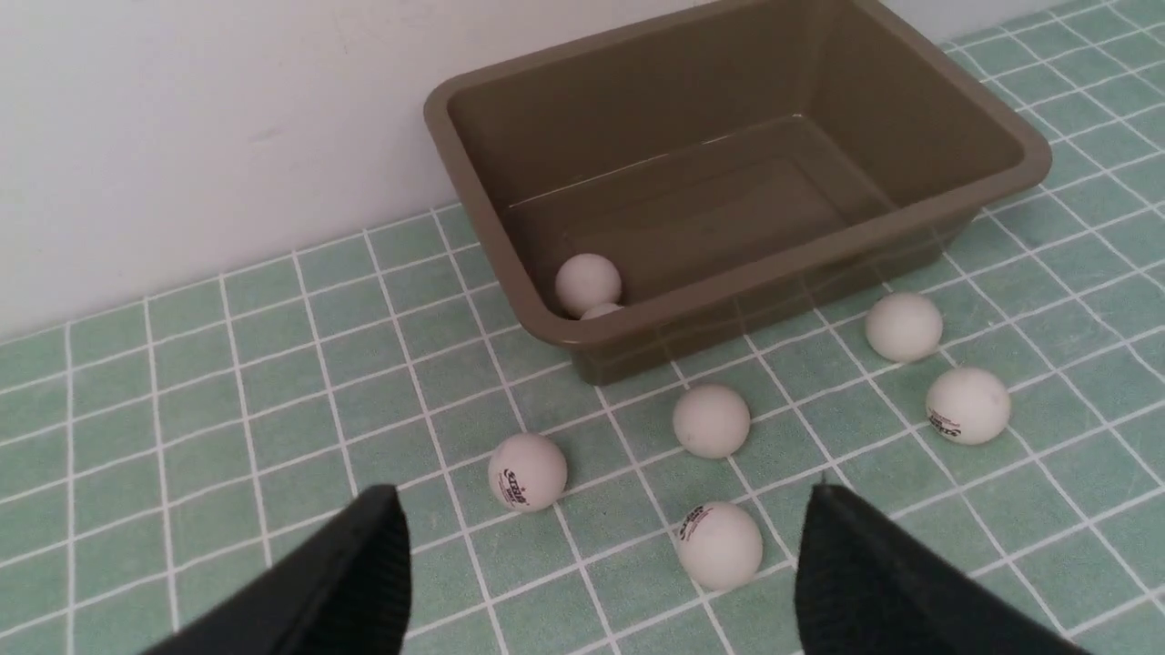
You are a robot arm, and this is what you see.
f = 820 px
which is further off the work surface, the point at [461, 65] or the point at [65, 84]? point at [65, 84]
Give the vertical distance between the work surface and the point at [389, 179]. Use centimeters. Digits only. 3.0
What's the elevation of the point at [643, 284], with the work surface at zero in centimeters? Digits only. 0.0
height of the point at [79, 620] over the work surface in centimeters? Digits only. 0.0
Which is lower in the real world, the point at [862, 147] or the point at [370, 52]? point at [862, 147]
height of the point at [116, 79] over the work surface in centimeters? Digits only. 14.6
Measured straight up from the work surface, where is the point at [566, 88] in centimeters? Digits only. 7.6
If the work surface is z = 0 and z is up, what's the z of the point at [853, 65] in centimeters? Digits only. 5.7
